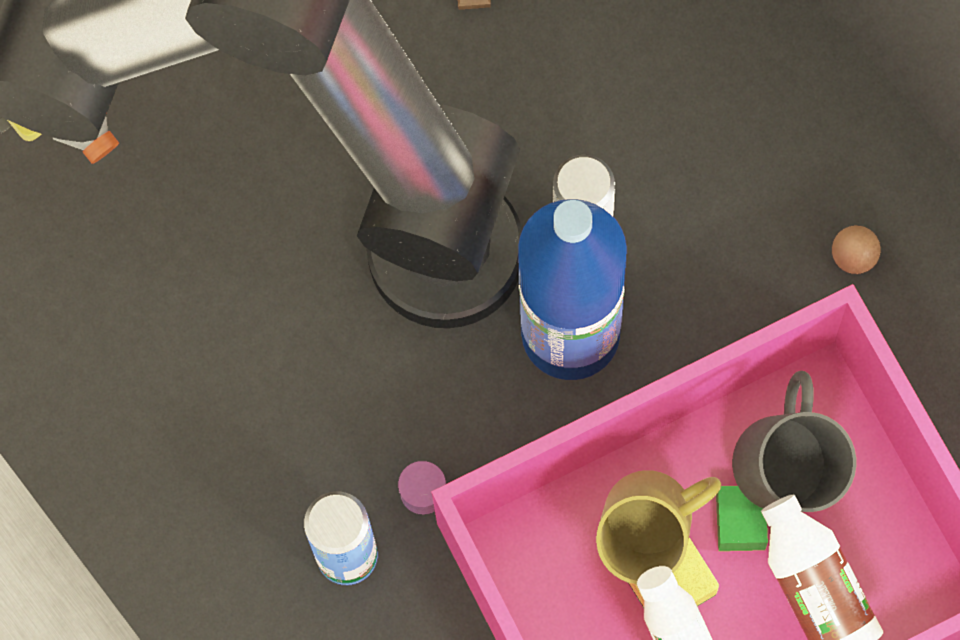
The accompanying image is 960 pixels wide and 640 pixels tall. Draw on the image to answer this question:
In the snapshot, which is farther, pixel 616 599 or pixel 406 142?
pixel 616 599

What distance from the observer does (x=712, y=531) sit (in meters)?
2.425

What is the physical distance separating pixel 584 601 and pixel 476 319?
10.65 inches

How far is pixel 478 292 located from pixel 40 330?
397mm

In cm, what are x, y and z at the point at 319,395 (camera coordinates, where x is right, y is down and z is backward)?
(-14.3, 6.7, -247.4)

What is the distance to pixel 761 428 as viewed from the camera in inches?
92.14

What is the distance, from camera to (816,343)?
244.5 cm

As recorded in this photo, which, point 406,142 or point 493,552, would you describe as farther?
point 493,552

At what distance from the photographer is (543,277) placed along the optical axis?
7.357ft

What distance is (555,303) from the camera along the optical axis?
7.427 ft

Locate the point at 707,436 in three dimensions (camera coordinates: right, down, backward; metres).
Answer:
(0.200, 0.103, -2.451)

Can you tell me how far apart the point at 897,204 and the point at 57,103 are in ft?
2.626

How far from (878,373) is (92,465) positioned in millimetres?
693

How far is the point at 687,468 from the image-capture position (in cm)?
244.3

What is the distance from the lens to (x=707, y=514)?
2430 millimetres

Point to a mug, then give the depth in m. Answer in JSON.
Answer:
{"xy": [649, 522], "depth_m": 2.375}

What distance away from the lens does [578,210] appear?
86.22 inches
